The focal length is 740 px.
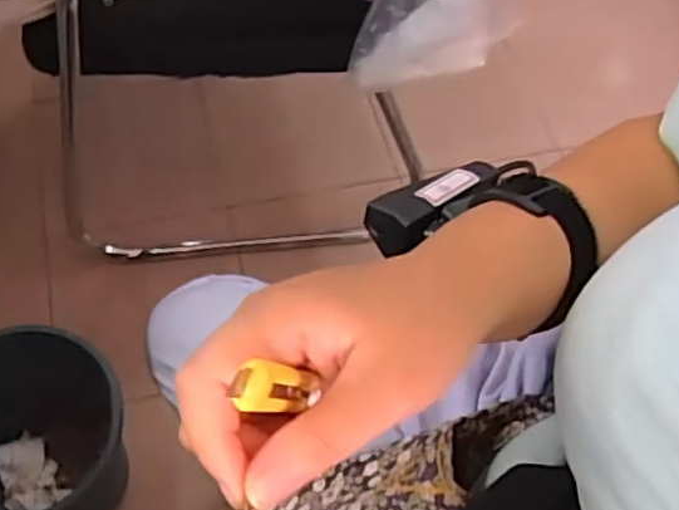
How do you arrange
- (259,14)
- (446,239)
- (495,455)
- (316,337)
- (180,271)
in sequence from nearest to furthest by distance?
(316,337)
(446,239)
(495,455)
(259,14)
(180,271)

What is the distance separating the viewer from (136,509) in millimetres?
1026

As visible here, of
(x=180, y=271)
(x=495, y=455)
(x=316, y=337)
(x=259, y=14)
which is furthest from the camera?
(x=180, y=271)

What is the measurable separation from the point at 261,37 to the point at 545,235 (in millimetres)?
641

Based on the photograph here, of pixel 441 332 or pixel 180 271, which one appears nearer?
pixel 441 332

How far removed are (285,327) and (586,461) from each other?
0.137 metres

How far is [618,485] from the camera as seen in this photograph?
26.9 cm

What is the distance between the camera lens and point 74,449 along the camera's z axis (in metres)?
1.019

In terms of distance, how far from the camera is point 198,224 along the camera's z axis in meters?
1.208

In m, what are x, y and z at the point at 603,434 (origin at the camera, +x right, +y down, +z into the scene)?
(0.093, 0.063, 0.270)

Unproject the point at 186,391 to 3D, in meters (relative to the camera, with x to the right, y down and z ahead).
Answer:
(-0.047, 0.042, 0.226)

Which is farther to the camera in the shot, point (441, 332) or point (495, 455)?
point (495, 455)

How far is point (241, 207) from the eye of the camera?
1229 mm

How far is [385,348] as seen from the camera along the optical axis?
24.4 centimetres

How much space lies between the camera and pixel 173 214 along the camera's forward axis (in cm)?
121.8

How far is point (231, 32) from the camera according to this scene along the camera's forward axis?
877 mm

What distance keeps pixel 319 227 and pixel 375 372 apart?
98.2 centimetres

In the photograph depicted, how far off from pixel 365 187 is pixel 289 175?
0.433 feet

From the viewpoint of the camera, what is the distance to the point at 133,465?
103.3 centimetres

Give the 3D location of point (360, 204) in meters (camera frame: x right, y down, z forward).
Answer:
(0.034, -0.085, 1.247)

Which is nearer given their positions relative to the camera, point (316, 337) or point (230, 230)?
point (316, 337)

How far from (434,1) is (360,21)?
0.333ft

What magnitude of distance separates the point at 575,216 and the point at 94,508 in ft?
2.839
